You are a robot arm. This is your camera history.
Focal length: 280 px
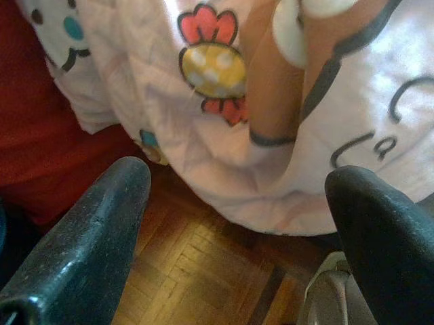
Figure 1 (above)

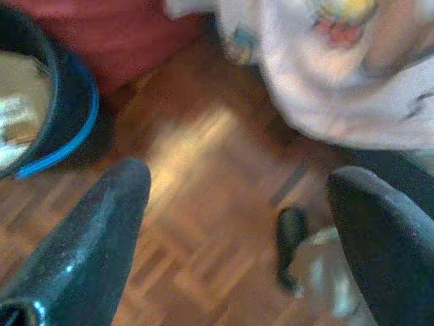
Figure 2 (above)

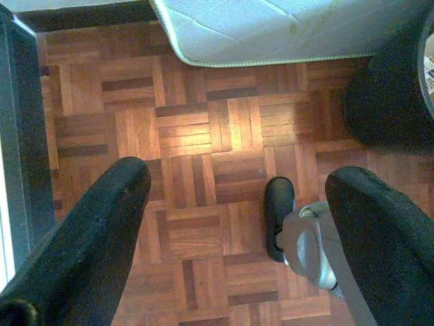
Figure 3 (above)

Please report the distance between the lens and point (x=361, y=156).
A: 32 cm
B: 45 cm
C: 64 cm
C

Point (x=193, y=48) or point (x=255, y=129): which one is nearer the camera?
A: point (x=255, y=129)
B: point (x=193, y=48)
B

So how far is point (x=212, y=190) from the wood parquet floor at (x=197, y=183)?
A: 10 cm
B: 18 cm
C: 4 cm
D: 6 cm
C

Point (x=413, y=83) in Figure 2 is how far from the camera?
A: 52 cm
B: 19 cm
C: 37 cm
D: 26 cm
D

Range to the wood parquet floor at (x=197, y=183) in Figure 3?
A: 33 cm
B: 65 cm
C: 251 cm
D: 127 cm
B

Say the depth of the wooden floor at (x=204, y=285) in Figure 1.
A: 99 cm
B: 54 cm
B

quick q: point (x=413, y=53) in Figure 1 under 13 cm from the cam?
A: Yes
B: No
B

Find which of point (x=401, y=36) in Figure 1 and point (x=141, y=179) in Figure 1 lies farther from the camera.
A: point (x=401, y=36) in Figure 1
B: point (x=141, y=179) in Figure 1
A

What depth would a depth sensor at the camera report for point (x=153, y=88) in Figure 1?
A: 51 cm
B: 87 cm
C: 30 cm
C

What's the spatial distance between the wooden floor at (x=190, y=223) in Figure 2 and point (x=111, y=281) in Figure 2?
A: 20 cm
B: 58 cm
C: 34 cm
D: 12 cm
B

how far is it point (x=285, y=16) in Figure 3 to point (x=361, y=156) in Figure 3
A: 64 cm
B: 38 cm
B

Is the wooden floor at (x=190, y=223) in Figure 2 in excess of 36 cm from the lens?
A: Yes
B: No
A

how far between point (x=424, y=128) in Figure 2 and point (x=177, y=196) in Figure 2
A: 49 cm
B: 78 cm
A

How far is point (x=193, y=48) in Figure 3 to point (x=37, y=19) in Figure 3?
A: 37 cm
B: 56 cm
A

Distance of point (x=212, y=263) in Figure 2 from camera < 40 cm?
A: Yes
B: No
B

